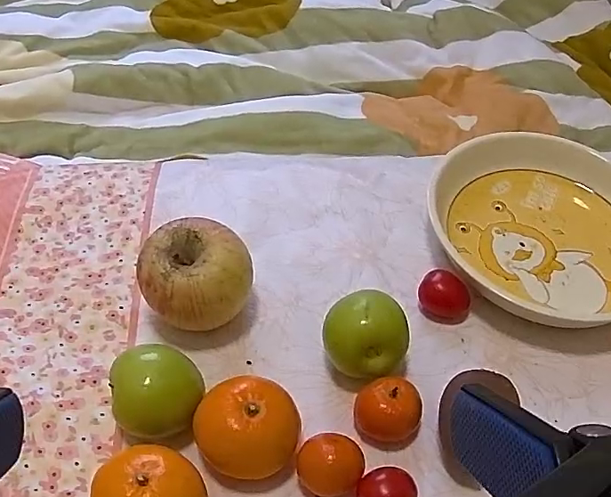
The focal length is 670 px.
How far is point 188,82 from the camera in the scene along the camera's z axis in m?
0.95

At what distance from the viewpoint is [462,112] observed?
920 mm

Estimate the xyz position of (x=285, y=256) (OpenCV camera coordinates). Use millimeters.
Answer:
(-15, 6, 483)

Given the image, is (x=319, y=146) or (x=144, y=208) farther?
(x=319, y=146)

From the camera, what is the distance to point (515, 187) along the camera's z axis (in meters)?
0.53

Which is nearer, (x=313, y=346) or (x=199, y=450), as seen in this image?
(x=199, y=450)

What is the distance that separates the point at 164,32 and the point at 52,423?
82.2cm

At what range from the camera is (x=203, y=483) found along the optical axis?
331 millimetres

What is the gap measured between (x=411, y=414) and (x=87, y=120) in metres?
0.72

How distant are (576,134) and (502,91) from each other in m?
0.13

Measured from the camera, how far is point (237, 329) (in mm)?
436

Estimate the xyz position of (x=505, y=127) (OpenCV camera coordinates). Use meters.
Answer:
(0.281, -0.166, 0.885)

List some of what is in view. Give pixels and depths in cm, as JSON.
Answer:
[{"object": "empty cream-and-yellow plate", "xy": [453, 194], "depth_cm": 51.7}, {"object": "green-striped flowered duvet", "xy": [106, 52], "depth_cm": 101.5}, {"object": "yellow-brown apple", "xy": [195, 272], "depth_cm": 39.6}, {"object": "pale mat", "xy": [559, 399], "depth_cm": 40.2}]

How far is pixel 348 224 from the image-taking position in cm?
50.6

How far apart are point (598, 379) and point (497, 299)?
0.09 metres

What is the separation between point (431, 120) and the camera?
0.91m

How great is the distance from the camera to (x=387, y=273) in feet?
1.55

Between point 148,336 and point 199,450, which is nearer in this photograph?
point 199,450
